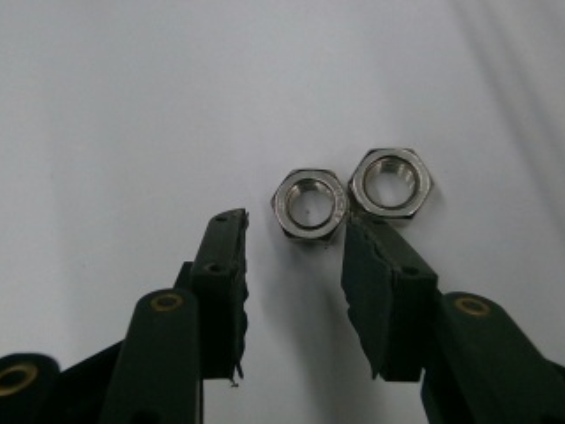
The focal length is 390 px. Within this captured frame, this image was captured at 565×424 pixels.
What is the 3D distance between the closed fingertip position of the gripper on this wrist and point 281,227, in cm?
0.4

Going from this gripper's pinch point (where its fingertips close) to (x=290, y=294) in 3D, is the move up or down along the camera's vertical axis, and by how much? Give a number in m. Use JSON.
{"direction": "down", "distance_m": 0.019}

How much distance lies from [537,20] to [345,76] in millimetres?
61

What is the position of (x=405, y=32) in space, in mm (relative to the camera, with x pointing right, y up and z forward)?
(41, 60, 131)

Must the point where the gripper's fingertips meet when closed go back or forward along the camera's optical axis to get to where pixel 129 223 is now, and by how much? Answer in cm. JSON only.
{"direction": "forward", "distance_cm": 2.1}

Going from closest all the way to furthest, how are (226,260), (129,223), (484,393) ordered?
(484,393) < (226,260) < (129,223)

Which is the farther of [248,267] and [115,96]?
[115,96]

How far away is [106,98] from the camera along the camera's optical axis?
14.6 centimetres

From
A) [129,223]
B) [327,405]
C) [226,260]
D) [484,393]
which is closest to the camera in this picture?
[484,393]

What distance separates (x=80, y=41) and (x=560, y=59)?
17.3cm

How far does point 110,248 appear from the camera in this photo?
0.437 ft

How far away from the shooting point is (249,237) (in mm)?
126

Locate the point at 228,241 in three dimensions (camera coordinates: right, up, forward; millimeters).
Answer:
(-12, -6, 83)

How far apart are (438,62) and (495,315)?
0.301ft

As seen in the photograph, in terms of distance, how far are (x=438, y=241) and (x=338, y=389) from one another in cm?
5.3

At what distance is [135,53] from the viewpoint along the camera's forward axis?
0.148 meters

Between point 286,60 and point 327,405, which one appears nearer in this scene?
point 327,405

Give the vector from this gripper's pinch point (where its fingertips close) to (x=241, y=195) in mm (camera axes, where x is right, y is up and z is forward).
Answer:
(-15, 12, 17)

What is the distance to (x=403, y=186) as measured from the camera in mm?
122

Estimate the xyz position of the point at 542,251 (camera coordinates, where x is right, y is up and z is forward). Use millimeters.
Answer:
(73, -11, 112)

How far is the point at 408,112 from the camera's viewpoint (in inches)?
4.96

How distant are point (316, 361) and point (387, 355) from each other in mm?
48

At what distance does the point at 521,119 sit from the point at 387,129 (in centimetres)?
3.9

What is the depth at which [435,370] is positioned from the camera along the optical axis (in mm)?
68

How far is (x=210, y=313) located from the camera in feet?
0.234

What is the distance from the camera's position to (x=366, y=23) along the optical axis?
0.440 ft
